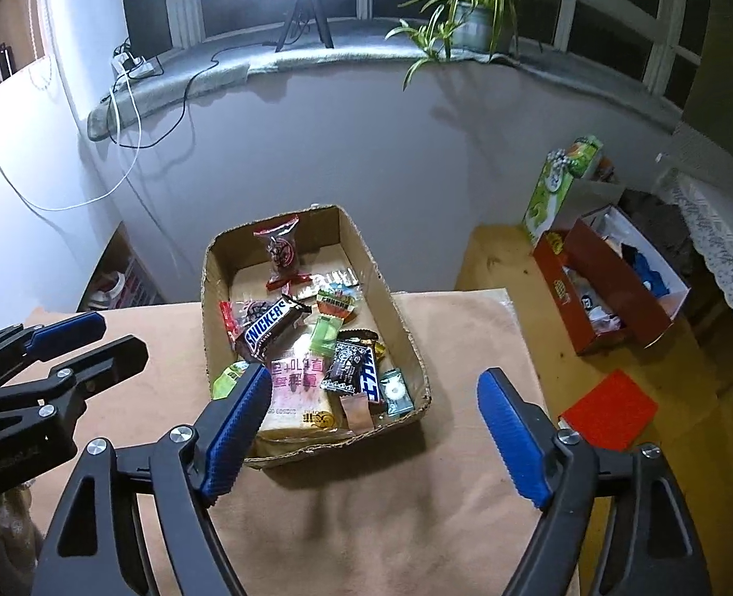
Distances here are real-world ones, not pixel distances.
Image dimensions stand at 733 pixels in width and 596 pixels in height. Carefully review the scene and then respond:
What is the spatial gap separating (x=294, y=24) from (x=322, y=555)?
80.6 cm

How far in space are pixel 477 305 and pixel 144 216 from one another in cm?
81.1

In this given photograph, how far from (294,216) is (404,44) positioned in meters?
0.459

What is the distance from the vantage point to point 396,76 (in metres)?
0.484

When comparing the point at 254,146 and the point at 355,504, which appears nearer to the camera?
the point at 355,504

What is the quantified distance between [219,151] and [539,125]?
70.2 cm

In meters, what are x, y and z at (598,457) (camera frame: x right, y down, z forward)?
(0.064, 0.045, 0.063)

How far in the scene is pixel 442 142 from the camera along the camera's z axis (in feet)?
1.983

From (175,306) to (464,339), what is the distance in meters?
0.353

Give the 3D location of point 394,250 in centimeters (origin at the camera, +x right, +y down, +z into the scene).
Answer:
(7.6, -12.9, 85.5)

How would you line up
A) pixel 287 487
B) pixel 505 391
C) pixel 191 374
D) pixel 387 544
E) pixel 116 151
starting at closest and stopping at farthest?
pixel 505 391 < pixel 387 544 < pixel 287 487 < pixel 191 374 < pixel 116 151

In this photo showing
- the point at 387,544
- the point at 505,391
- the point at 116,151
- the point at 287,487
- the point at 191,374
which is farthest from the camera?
the point at 116,151

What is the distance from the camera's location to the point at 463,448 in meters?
0.264

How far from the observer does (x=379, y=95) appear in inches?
20.33

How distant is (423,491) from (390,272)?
72.9 centimetres

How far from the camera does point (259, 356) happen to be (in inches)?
10.35

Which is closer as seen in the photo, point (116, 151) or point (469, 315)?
point (469, 315)

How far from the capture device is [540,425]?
0.079m

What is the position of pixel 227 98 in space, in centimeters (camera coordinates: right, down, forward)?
(-27.0, -37.8, 48.3)

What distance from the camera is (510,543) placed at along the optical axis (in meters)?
0.202

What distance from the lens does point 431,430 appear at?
10.87 inches

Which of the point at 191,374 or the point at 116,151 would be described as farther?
the point at 116,151

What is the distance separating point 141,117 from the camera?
1.519 feet
